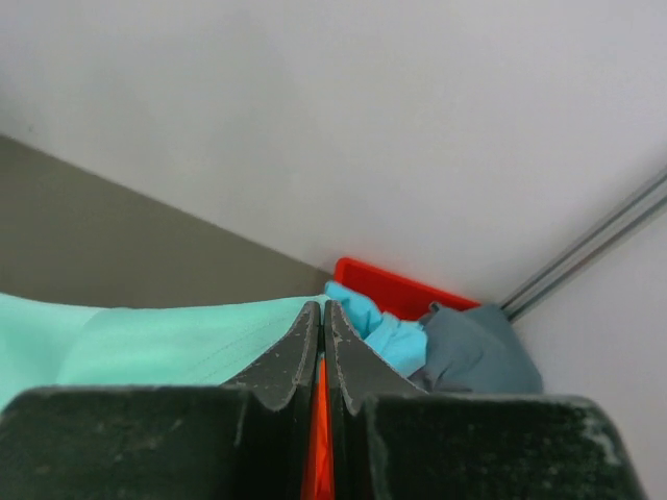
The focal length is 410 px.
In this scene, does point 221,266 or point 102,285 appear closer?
point 102,285

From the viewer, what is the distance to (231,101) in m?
0.555

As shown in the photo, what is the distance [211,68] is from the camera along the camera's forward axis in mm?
527

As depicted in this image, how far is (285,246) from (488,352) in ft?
1.237

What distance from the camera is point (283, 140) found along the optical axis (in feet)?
1.906

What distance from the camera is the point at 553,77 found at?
0.454 meters

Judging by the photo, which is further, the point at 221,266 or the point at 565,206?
the point at 221,266

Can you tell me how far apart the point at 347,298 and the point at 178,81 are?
370 mm

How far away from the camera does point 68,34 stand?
0.533 m

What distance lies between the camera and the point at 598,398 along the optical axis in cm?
49.7

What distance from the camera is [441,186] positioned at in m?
0.584

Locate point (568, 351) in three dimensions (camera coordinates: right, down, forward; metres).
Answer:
(0.330, 0.138, 0.568)

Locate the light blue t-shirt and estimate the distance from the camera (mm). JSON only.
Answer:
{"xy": [380, 326], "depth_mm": 526}

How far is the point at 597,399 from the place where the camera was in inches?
19.56

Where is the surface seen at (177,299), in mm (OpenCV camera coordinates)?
(-233, 69, 611)

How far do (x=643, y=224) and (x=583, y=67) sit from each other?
22.8cm

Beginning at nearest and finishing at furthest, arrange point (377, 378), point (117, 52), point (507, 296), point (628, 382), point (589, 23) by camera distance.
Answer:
point (377, 378) → point (589, 23) → point (628, 382) → point (117, 52) → point (507, 296)

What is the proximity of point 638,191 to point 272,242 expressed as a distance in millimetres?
549
